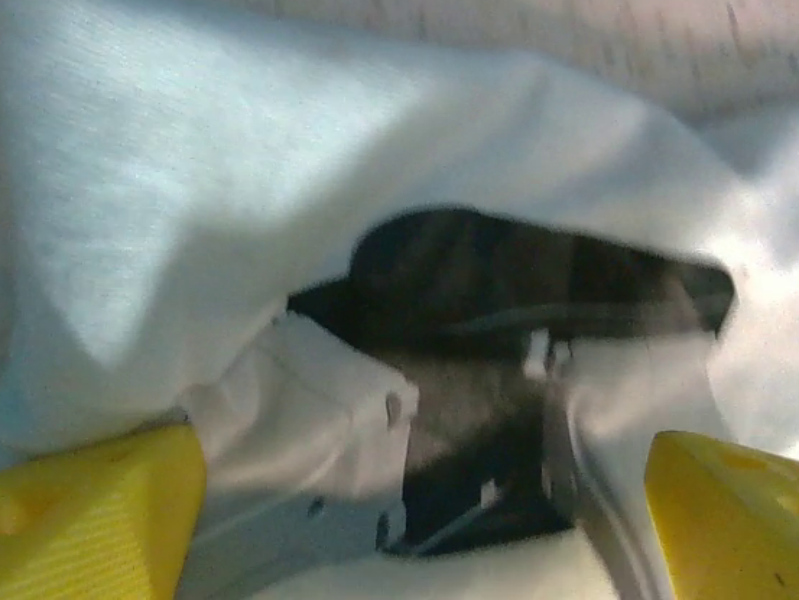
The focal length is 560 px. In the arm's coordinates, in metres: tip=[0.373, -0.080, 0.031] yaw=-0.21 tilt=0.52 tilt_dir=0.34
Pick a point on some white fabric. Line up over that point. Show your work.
White fabric: at (204, 152)
Where the gripper would land: (400, 432)
Error right in the picture ≈ -0.029 m
Error up in the picture ≈ 0.050 m
Picture right, in the arm's axes = (cos(yaw), sin(yaw)) = (cos(-0.21), sin(-0.21)) = (0.978, -0.208)
Picture up, in the arm's axes = (-sin(yaw), cos(yaw)) = (0.208, 0.978)
Move = error right · picture right + error up · picture up = -0.029 · (0.978, -0.208) + 0.050 · (0.208, 0.978) = (-0.018, 0.055) m
Goal = tip + move = (0.373, -0.080) + (-0.018, 0.055) = (0.355, -0.025) m
Length of the move = √((-0.018)² + 0.055²) = 0.058 m
Already lined up (within 0.02 m)? 0.058 ≥ 0.02, so no
